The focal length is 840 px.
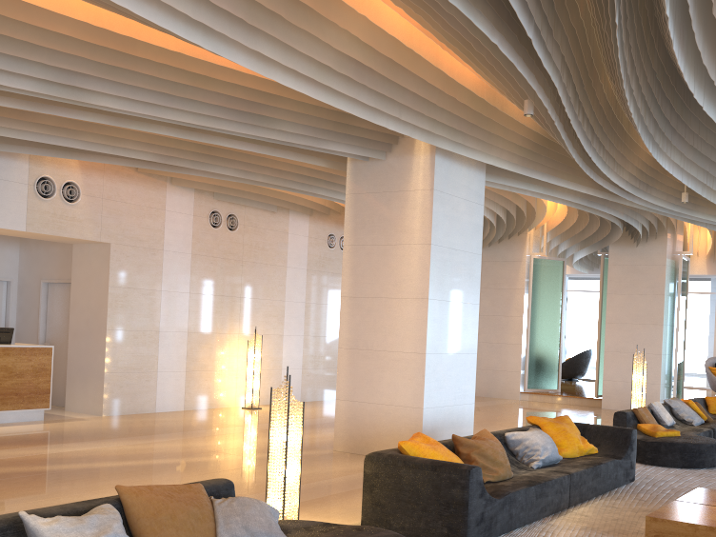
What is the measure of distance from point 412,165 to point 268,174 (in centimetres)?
286

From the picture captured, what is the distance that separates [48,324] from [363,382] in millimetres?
6639

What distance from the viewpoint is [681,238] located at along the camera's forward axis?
18.3m

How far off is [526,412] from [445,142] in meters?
8.46

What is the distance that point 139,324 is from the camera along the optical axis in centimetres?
1333

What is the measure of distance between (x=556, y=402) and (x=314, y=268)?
649cm

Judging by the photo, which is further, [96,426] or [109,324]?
[109,324]

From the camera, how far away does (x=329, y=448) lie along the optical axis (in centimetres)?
1032

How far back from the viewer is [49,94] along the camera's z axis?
800 cm

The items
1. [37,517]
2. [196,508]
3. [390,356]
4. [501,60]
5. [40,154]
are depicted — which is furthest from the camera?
[40,154]

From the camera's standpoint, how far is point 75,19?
7.40 metres

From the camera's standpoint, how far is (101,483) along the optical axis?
7.63 m

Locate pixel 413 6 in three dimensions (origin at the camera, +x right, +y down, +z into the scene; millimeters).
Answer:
(410, -1906, 6287)

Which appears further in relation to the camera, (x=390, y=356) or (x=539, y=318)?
(x=539, y=318)

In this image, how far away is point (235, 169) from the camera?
38.7ft

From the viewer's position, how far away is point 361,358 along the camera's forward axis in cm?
1005

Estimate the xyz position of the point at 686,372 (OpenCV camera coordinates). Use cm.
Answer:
(967, 306, 2428)

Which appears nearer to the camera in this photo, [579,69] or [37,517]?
[37,517]

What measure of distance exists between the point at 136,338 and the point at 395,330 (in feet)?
17.1

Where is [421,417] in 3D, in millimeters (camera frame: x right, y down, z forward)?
(719, 1694, 9495)

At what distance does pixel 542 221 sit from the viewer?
745 inches

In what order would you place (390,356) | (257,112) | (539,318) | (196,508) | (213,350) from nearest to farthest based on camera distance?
1. (196,508)
2. (257,112)
3. (390,356)
4. (213,350)
5. (539,318)

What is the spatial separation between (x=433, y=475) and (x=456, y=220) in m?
4.78
